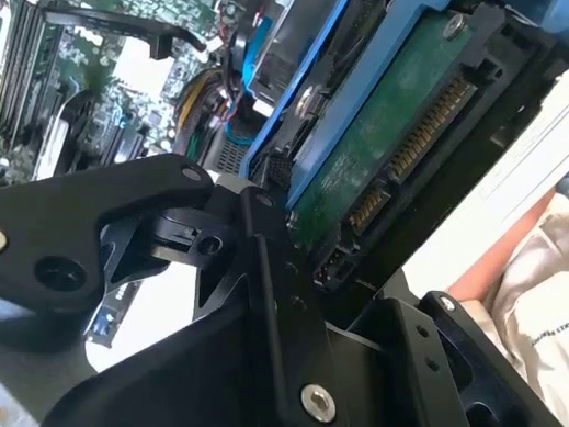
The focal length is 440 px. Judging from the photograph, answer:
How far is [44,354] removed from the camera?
0.064 m

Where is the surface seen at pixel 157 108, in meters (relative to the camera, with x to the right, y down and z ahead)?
(-0.124, -0.103, 0.422)

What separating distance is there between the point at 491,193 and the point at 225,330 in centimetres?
49.1

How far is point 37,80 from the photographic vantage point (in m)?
0.392

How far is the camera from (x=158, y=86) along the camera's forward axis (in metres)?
0.404

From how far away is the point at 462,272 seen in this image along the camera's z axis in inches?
22.01

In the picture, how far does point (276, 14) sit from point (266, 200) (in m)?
0.234

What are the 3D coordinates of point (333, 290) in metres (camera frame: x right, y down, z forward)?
(0.013, 0.020, 0.111)

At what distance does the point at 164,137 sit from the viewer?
43.7 cm

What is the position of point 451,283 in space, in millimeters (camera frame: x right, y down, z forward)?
(221, 93, 571)

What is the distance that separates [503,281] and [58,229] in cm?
70.3

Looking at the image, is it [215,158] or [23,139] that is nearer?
[215,158]

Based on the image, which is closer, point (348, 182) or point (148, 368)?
point (148, 368)

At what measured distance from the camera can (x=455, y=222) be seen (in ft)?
1.695

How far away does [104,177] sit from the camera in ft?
0.294

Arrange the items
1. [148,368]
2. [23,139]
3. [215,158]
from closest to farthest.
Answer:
1. [148,368]
2. [215,158]
3. [23,139]

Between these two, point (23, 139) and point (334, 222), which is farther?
point (23, 139)

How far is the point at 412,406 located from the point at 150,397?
44 millimetres

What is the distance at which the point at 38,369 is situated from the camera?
6.2 cm

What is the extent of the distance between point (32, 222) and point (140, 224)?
0.031m

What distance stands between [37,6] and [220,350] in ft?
1.341

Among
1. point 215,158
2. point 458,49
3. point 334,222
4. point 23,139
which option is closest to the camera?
point 458,49

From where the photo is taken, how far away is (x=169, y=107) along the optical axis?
1.382 ft
